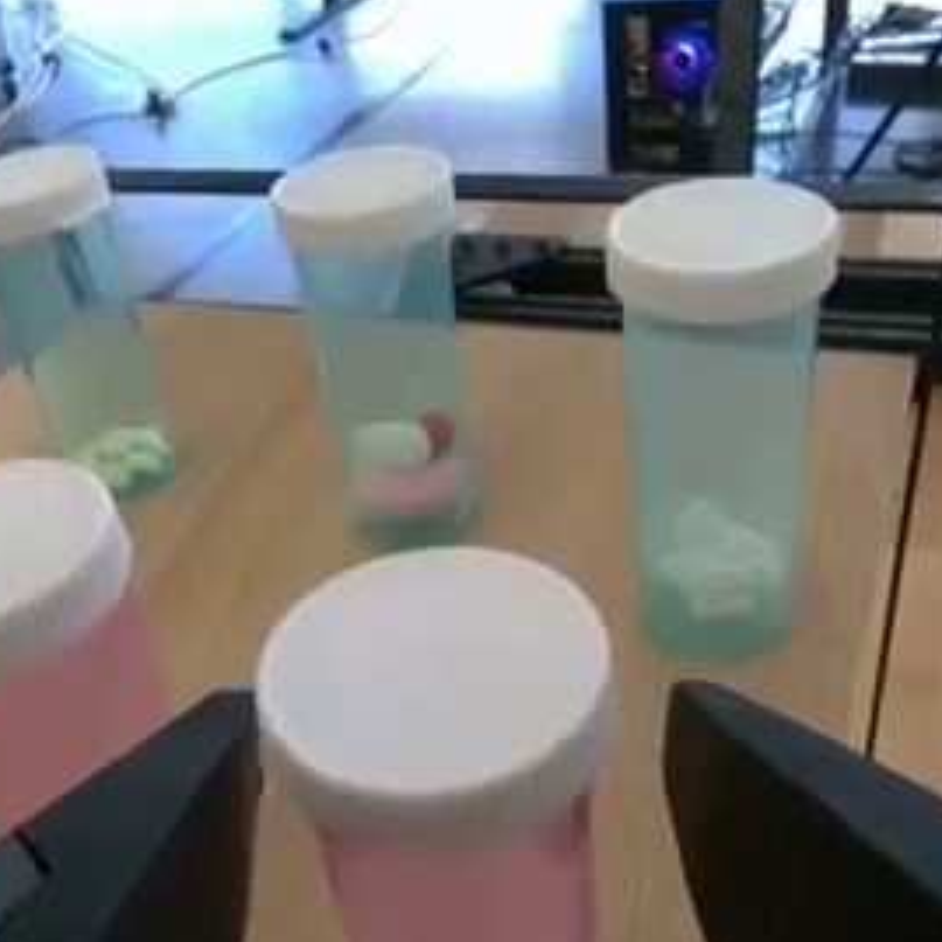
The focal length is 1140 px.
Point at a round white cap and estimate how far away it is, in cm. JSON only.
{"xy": [719, 243], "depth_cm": 13.2}
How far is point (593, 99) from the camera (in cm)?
310.6
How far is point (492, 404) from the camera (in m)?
0.222
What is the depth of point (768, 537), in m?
0.157
